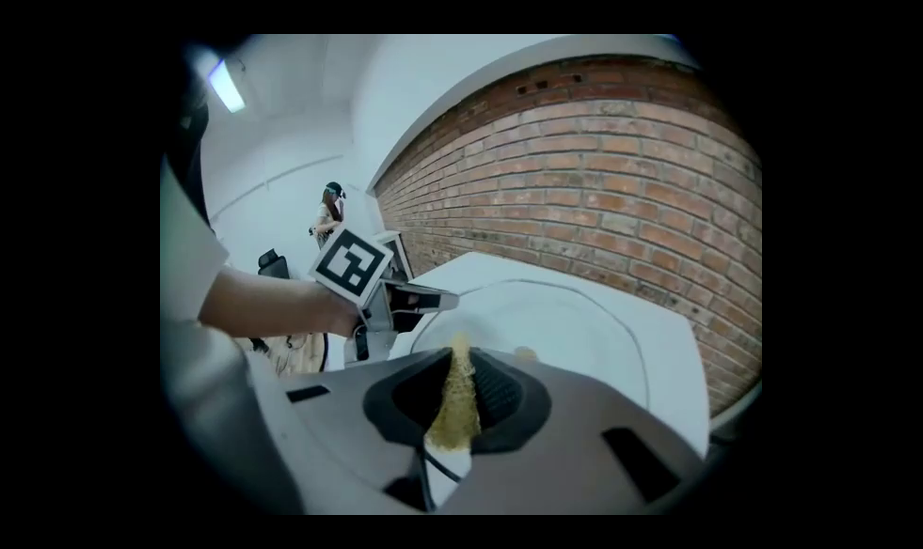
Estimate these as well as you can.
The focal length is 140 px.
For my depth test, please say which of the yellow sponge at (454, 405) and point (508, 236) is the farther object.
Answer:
point (508, 236)
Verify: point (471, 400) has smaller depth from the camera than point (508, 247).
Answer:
Yes
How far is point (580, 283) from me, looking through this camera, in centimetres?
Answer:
32.4
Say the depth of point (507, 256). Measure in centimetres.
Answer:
63.3
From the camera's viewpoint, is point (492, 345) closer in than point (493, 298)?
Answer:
Yes
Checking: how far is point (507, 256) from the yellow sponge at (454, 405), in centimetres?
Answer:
62.1
